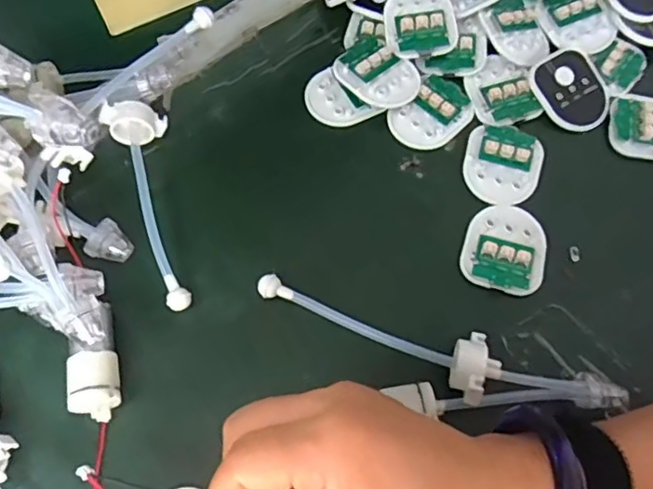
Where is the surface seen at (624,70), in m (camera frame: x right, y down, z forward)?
(0.214, -0.125, 0.423)

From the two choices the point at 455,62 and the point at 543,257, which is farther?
the point at 455,62

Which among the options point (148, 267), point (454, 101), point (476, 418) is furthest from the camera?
point (454, 101)

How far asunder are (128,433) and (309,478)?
0.538ft

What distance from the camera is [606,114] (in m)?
0.411

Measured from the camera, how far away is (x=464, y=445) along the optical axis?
0.228 m

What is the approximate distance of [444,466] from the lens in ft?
0.692

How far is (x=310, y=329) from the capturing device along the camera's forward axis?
34.9 centimetres

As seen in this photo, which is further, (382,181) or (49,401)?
(382,181)

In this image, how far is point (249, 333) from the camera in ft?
1.156

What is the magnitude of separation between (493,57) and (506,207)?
11.6 centimetres

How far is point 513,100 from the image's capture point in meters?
0.409

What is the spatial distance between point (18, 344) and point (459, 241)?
0.904 ft

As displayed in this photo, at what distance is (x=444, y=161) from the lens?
0.399 meters

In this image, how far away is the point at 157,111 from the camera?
394mm

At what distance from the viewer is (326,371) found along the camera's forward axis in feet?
1.124

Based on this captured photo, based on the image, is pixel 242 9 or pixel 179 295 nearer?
pixel 179 295

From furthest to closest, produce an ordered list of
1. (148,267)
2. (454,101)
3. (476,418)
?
(454,101)
(148,267)
(476,418)

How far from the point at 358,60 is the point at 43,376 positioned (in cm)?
28.2

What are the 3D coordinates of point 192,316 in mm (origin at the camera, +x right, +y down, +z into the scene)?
(-81, 43, 356)

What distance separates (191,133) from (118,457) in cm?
21.2

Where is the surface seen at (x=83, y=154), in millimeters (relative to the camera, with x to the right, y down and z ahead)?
(-148, -54, 358)

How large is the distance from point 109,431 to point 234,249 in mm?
129
